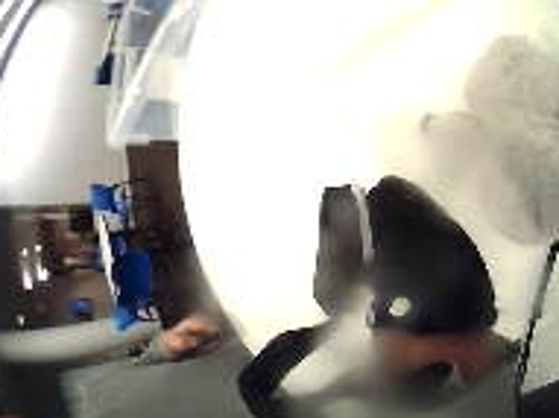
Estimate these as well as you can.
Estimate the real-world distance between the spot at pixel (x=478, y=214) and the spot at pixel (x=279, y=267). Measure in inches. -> 9.5 inches
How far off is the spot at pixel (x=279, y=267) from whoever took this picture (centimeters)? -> 31.4 centimeters
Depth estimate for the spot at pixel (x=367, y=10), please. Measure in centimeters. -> 17.5 centimeters
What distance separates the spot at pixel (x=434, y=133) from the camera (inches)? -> 6.6 inches
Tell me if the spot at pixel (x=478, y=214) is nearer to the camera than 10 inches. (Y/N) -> Y
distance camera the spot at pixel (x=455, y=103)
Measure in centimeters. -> 15.0 centimeters
